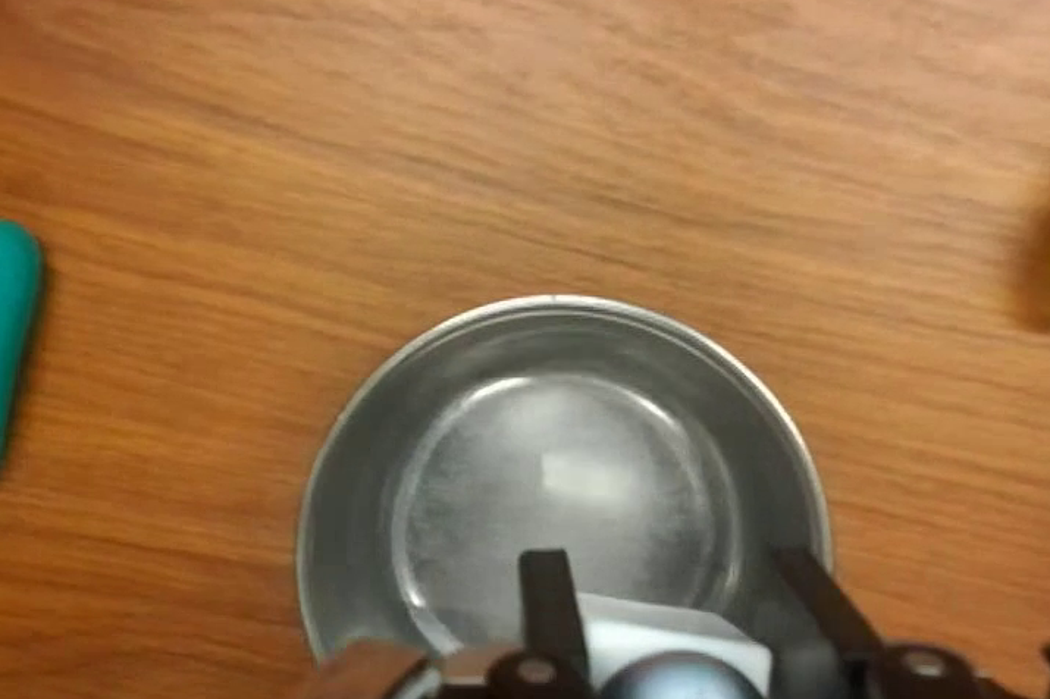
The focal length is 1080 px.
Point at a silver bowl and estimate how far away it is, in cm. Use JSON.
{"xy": [563, 428], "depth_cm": 28.8}
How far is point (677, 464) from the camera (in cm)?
28.7
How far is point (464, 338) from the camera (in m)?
0.25
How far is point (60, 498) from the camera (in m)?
0.30
